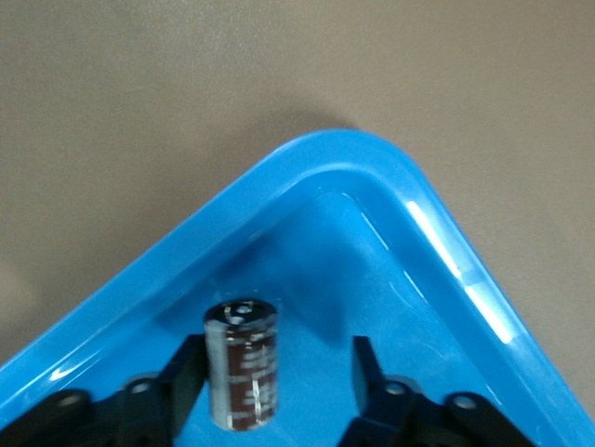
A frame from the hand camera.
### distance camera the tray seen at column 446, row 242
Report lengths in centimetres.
Somewhere near 12.6 cm.

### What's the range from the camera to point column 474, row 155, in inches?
The camera is 5.9 in from point column 474, row 155.

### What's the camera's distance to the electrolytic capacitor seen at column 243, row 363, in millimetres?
136 mm, roughly.

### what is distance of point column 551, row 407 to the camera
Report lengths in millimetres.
About 140 mm.

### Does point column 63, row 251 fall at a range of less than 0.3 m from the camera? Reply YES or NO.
YES

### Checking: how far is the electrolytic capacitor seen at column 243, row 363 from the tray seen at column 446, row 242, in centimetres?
I get 8.7 cm.

